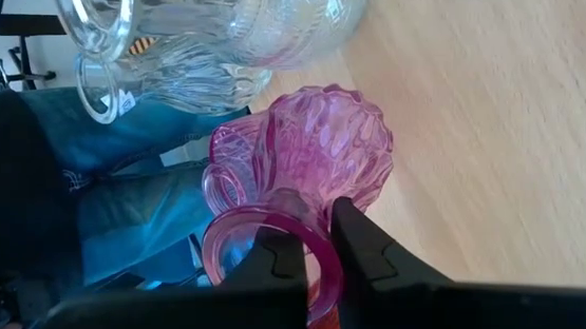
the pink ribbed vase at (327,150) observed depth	12.1 centimeters
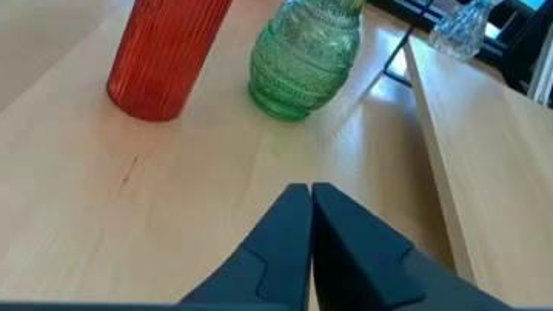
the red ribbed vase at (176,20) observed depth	26.8 centimeters
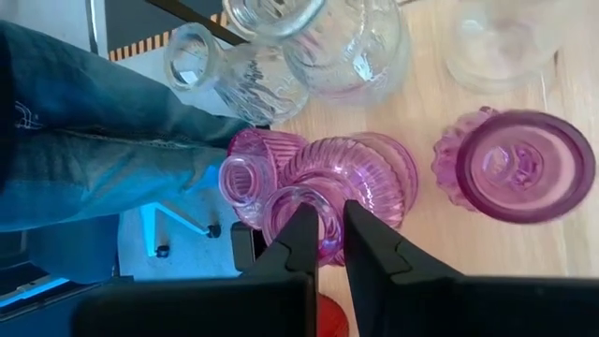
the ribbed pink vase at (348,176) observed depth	12.2 centimeters
